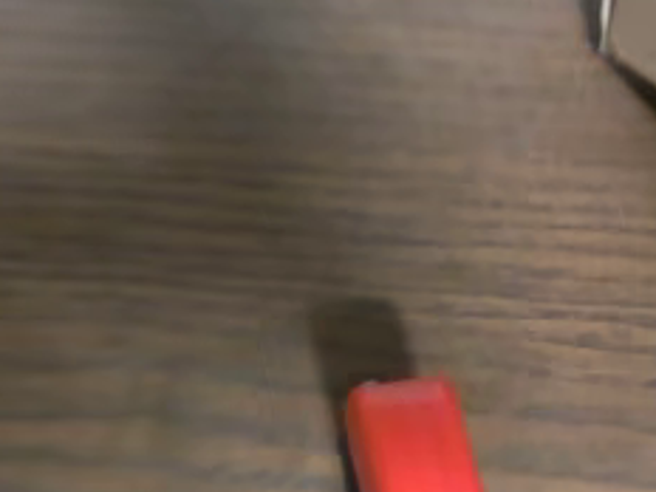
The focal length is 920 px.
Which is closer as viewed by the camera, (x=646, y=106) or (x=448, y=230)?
(x=448, y=230)

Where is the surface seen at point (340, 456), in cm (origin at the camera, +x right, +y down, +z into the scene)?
(0.2, 4.9, 21.5)

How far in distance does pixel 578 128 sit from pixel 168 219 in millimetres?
110

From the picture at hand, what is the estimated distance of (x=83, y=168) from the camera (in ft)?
0.72

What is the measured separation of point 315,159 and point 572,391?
8.4 cm

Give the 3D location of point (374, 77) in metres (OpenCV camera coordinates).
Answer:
(0.011, -0.043, 0.244)

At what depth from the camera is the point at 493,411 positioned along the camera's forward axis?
8.92 inches

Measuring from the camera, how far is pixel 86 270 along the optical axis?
213 mm

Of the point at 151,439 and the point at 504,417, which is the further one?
the point at 504,417

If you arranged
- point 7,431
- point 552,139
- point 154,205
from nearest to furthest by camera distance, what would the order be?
point 7,431
point 154,205
point 552,139

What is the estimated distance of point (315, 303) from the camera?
22.4cm

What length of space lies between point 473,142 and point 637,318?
0.06m

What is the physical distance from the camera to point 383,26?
9.81 inches

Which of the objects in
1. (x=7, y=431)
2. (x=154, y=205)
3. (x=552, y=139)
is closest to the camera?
(x=7, y=431)

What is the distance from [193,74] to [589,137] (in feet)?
0.34

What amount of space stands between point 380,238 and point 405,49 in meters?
0.05

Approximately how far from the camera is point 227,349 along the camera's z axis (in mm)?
216

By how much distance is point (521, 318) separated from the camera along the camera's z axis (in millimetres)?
235

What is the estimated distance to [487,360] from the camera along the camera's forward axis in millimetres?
230

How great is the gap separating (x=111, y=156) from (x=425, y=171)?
79 millimetres

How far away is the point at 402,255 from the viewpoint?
0.762 feet

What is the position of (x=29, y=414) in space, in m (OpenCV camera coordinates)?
(-0.068, 0.038, 0.201)

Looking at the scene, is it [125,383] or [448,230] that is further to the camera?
[448,230]
